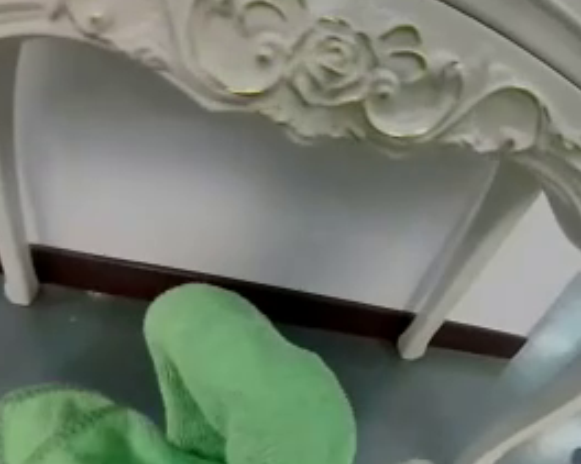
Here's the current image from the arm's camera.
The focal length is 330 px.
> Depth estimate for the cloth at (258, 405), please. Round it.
I'd say 8 centimeters.
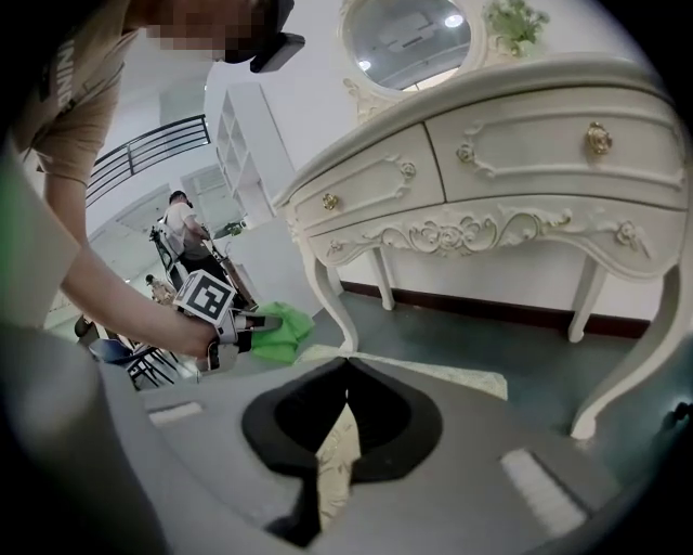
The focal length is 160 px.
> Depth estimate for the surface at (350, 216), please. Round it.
I'd say 33 centimeters.
